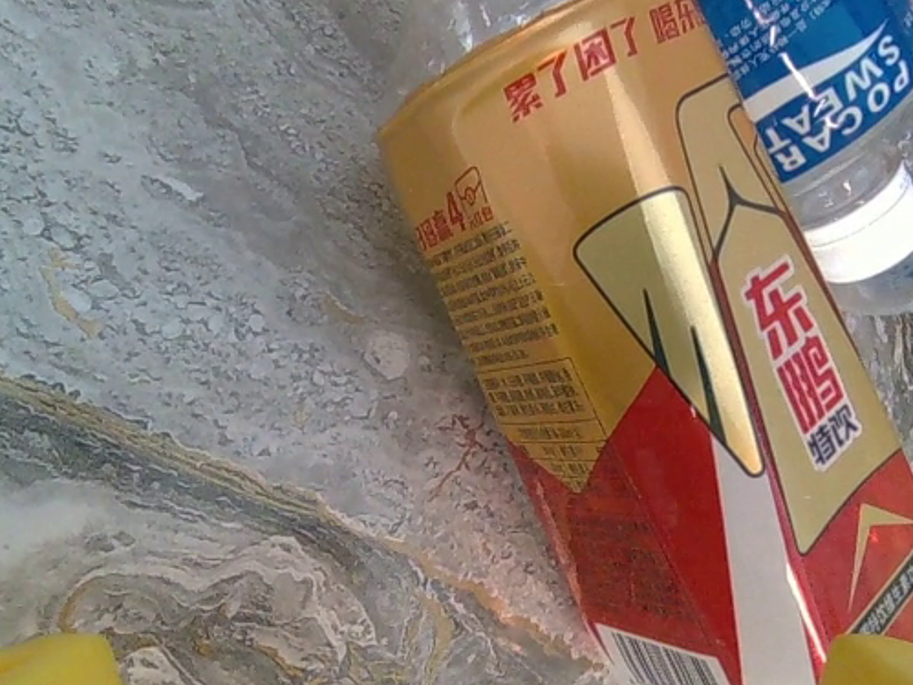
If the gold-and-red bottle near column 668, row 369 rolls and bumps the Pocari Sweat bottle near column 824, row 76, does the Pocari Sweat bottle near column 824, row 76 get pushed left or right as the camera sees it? right
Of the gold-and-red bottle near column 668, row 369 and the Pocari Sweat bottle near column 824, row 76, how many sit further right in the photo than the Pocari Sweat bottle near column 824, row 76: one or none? none
